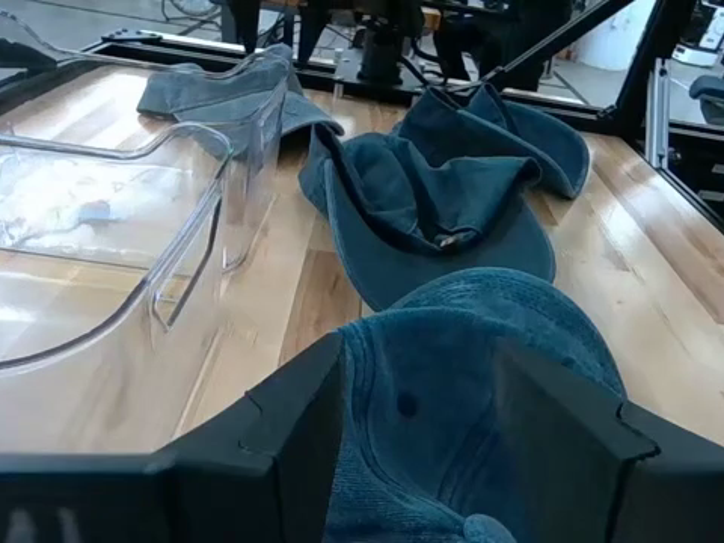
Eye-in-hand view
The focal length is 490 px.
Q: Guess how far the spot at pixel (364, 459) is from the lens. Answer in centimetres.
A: 15.3
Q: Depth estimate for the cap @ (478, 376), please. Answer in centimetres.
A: 20.2
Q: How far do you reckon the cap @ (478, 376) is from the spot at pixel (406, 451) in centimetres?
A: 4.6
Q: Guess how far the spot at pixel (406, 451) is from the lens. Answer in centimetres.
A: 17.8
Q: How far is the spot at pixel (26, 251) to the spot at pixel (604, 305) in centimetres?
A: 40.5
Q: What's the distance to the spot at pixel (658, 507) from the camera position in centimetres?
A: 5.1
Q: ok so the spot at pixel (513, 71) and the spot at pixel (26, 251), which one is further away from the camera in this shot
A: spot at pixel (513, 71)
